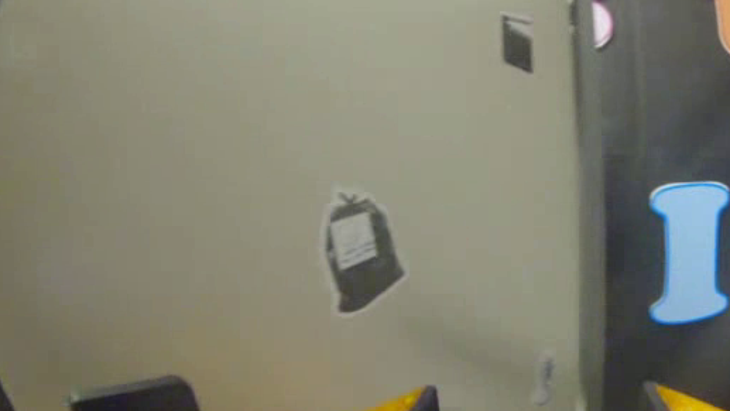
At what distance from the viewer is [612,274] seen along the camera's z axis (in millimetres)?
698

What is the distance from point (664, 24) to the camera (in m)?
0.63

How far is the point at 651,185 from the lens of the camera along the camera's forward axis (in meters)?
0.66

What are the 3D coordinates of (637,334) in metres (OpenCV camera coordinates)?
(0.463, 0.269, 0.683)

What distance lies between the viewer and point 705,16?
0.59 metres

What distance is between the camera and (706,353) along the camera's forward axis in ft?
2.06

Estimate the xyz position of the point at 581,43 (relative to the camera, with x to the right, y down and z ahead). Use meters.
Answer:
(0.155, -0.146, 0.306)

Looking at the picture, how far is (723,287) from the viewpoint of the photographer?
2.002 ft

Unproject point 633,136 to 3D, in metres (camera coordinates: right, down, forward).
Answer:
(0.438, -0.138, 0.668)

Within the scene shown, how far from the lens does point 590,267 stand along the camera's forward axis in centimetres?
30.9

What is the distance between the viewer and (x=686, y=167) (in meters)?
0.63

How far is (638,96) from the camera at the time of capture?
65.9 centimetres
